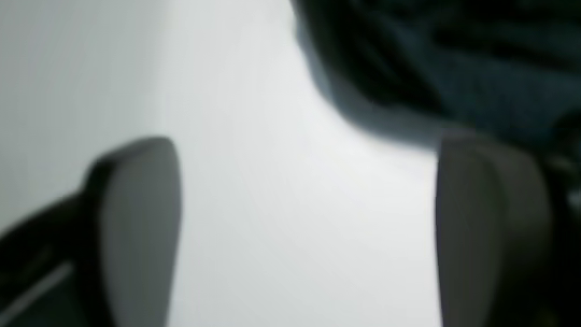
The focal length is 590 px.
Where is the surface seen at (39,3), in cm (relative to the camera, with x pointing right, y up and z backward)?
(-6.9, 4.4, -16.9)

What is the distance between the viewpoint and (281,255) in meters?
0.18

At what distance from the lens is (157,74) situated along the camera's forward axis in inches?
7.01

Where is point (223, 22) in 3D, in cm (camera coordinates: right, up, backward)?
(-2.1, 4.4, -18.9)

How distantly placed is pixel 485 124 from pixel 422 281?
6.0cm

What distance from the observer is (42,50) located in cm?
16.8

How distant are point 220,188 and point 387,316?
0.231ft

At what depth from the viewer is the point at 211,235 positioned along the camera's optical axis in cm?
17.5

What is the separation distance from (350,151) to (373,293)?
0.158 feet

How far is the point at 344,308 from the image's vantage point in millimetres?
186

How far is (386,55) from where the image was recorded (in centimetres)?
19.8

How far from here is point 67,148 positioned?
16.5 cm

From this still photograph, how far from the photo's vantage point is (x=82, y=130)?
0.17 metres

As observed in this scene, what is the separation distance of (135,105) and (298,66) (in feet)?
0.18

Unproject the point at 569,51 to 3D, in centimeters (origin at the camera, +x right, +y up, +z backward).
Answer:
(10.6, 4.2, -22.0)

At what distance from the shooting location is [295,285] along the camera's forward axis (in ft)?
0.60

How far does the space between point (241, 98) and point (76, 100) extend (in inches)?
1.89

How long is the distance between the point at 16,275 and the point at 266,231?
11.2cm
